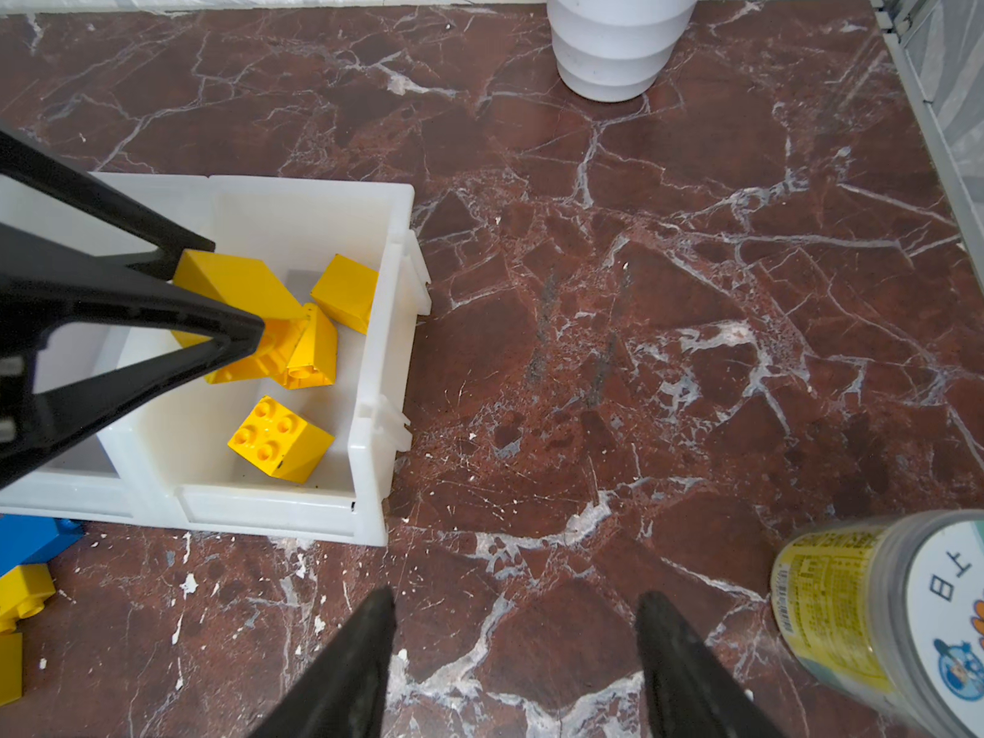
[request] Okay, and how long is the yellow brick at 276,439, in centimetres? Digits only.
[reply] 5
